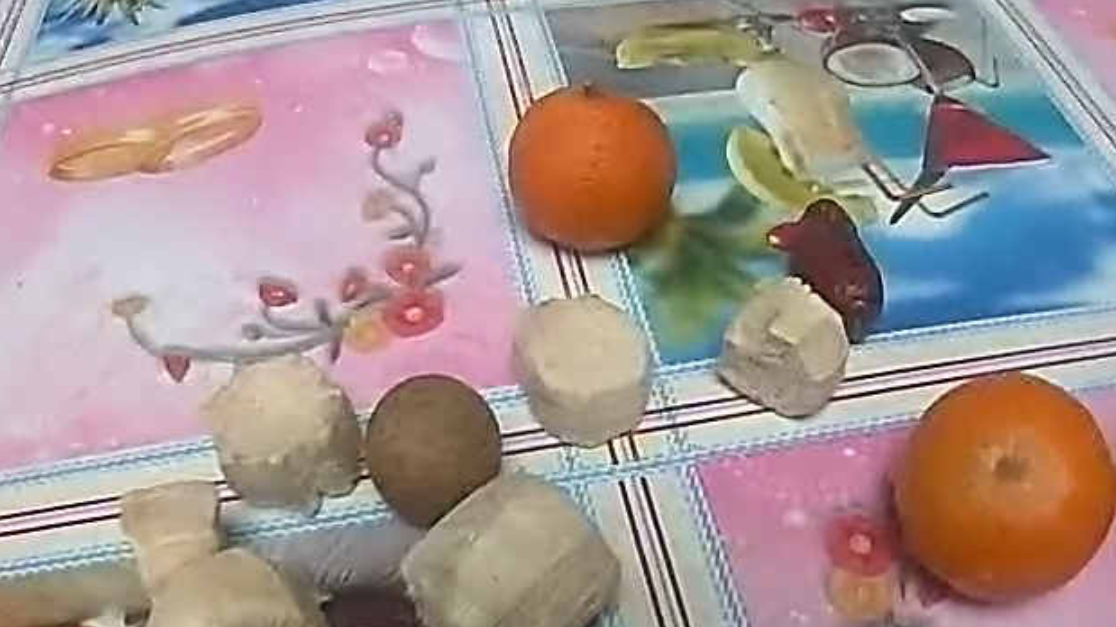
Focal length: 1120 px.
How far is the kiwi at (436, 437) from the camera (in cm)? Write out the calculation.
Physical size ≈ 2.1 cm
Edges: (375, 485), (484, 402)
Apparent size = √((484 - 375)² + (485 - 402)²) = 137 px
Depth = focal length × physical size / apparent size = 1120 × 2.1 / 137 = 17.2 cm
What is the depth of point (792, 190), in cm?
23.7
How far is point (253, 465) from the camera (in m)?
0.171
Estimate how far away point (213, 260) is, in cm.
22.3
